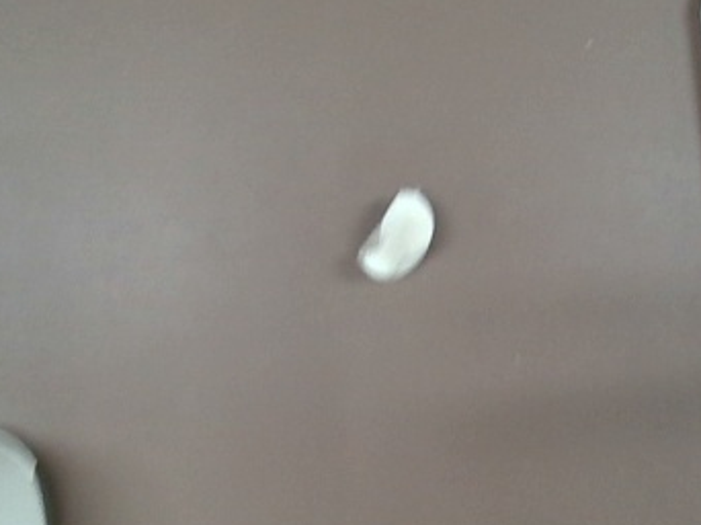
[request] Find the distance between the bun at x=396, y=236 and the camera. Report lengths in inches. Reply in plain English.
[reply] Maybe 22.9 in.
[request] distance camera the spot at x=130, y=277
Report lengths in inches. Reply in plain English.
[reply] About 24.0 in from the camera.
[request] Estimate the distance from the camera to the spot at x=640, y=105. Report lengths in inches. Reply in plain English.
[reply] Roughly 24.0 in.
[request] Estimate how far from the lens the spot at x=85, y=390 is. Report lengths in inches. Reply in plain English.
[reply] Looks like 24.0 in.
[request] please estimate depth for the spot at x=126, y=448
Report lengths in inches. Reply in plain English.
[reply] 24.0 in, roughly.
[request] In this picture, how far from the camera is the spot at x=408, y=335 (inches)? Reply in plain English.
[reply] About 24.0 in.
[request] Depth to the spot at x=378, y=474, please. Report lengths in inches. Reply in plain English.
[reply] It's 23.9 in away.
